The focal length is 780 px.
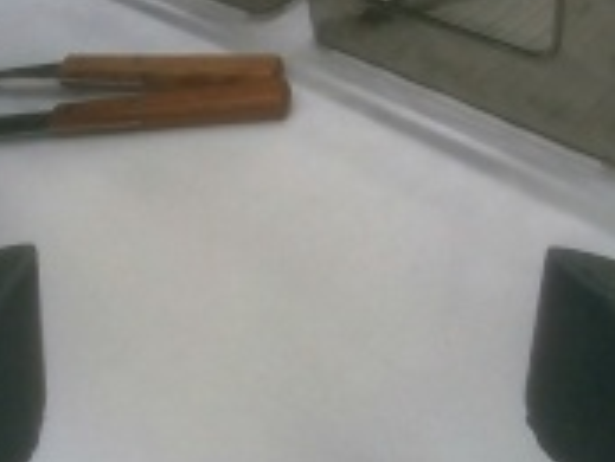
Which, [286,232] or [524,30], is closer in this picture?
[286,232]

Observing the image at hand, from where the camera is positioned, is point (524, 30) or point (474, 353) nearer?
point (474, 353)

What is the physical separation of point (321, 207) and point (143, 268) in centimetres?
6.2

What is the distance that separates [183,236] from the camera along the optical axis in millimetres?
259

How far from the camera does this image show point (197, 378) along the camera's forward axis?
0.22 metres

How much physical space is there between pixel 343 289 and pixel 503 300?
1.77 inches

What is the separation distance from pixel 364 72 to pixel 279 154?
55 mm

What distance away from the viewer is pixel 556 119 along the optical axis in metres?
0.26

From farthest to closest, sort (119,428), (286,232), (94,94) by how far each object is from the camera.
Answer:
(94,94) → (286,232) → (119,428)

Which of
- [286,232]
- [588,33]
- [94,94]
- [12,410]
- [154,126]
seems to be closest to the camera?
[12,410]

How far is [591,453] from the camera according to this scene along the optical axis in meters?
0.09

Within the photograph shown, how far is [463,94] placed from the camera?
0.920ft

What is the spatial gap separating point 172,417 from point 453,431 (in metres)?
0.07

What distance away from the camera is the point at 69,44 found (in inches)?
14.32

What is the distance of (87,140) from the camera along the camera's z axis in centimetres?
30.5

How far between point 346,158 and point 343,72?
0.173 ft

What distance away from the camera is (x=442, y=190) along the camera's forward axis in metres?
0.26

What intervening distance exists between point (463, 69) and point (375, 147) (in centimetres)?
4.0

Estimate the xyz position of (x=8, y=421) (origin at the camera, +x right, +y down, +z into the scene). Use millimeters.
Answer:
(-33, 21, 82)

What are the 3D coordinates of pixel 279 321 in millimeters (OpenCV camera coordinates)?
(-9, 27, 228)

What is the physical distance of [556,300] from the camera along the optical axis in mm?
98

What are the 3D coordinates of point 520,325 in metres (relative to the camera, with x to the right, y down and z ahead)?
(0.057, 0.026, 0.217)

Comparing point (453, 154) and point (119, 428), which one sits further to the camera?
point (453, 154)
